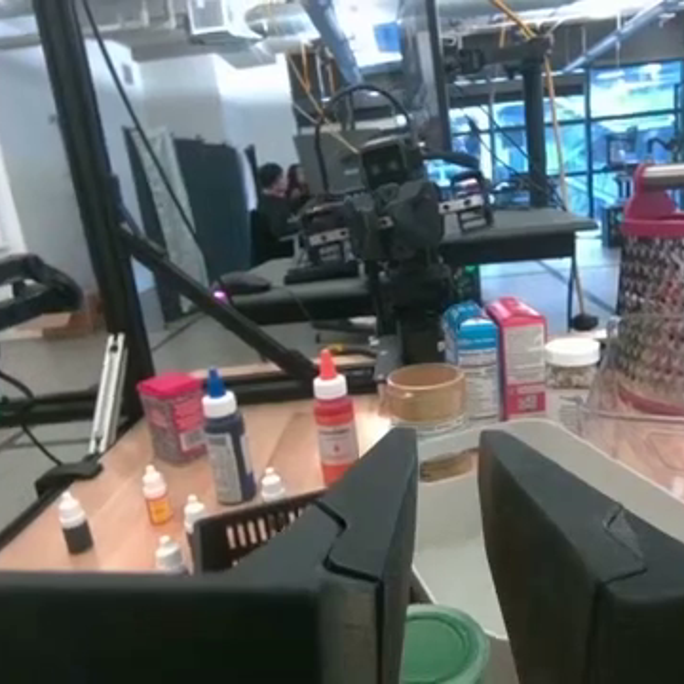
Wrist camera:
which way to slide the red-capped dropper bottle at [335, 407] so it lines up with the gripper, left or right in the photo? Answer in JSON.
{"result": "right"}
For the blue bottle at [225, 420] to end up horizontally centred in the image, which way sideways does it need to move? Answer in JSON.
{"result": "right"}
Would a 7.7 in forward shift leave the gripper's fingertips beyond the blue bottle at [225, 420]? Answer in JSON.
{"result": false}
